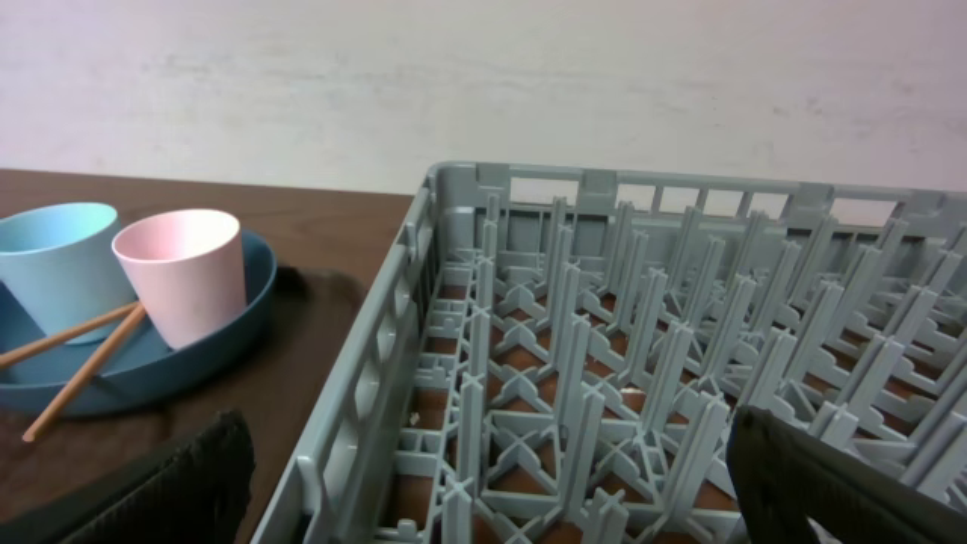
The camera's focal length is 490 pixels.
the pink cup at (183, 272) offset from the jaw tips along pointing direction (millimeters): 195
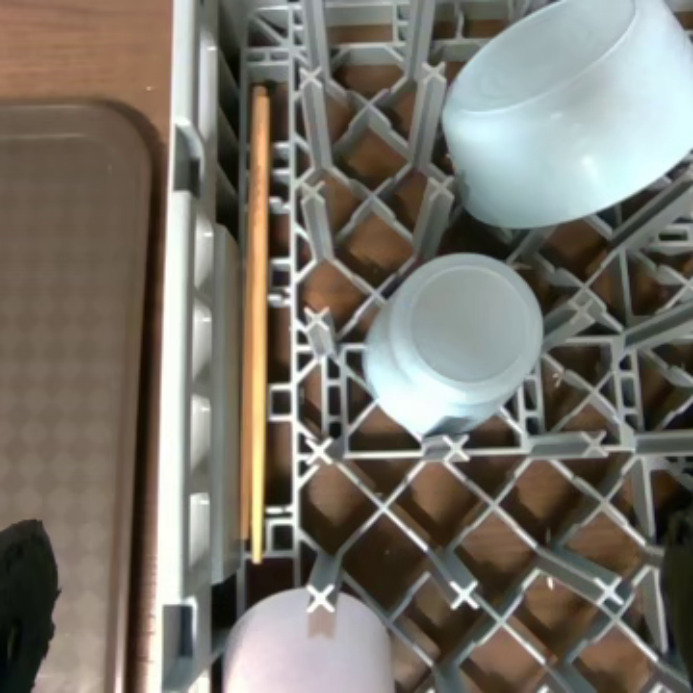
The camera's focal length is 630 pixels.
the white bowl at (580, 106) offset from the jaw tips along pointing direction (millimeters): 180
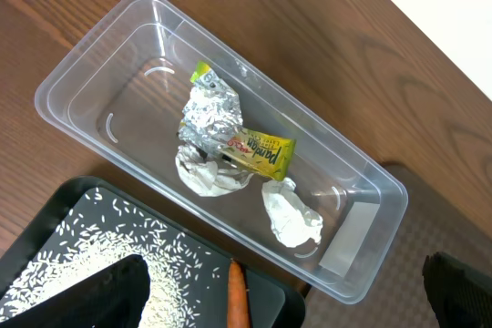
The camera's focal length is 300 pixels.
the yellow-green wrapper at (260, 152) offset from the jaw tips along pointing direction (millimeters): 223
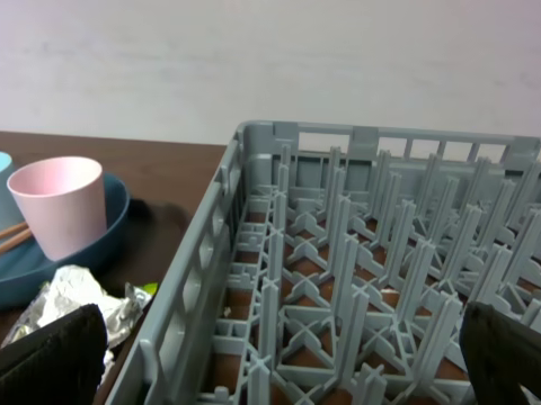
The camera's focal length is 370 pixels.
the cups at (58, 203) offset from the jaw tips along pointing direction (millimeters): 196
